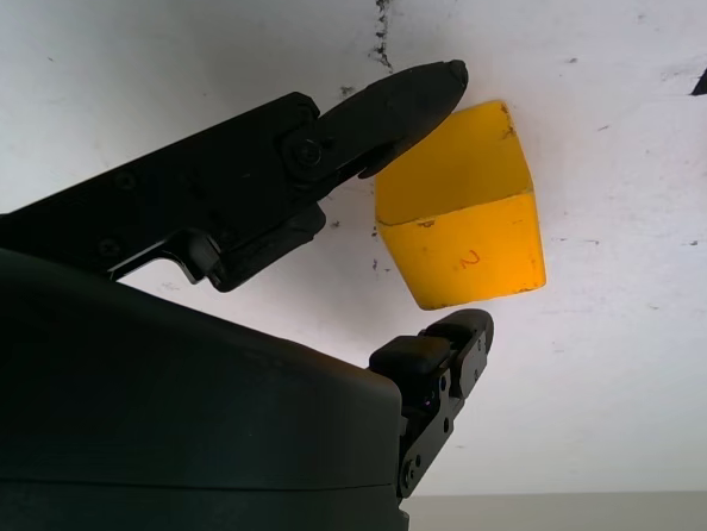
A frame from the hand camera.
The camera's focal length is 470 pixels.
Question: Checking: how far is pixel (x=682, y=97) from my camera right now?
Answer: About 15.9 cm from the camera.

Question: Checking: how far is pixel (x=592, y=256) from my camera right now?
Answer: About 22.4 cm from the camera.

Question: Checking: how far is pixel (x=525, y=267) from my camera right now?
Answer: About 15.0 cm from the camera.

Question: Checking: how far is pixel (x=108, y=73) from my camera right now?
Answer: About 15.5 cm from the camera.

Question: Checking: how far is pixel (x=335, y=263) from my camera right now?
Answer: About 22.9 cm from the camera.

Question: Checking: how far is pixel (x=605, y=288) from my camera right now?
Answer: About 24.4 cm from the camera.

